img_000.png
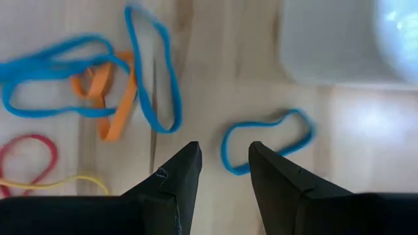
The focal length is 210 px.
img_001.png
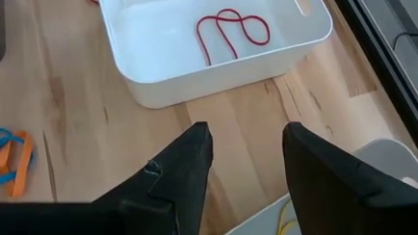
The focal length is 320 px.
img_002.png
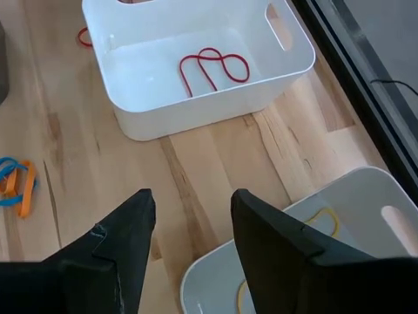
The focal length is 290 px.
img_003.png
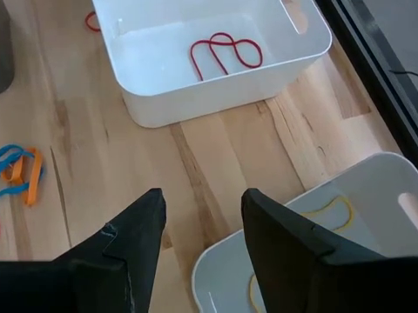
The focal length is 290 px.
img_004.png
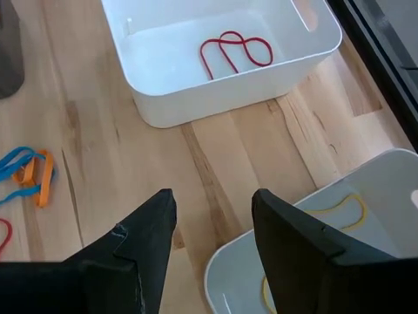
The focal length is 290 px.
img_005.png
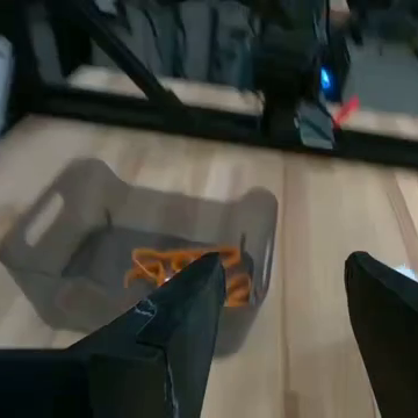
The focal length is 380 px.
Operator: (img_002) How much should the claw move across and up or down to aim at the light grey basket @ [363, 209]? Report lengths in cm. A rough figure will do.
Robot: right 17, down 8
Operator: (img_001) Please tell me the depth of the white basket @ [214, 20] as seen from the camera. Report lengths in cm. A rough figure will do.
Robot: 36
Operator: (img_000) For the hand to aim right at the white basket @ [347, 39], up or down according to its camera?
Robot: up
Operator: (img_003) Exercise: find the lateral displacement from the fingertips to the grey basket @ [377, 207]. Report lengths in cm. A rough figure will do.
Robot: right 17
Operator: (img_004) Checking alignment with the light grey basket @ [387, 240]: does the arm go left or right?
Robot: right
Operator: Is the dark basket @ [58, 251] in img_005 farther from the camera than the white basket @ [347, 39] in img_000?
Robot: Yes
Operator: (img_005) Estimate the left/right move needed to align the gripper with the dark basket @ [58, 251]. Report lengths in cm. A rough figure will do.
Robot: left 19
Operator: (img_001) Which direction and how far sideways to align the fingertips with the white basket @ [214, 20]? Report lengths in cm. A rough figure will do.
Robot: left 2
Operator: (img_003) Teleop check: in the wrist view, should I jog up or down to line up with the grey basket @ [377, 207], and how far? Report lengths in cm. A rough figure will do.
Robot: down 8
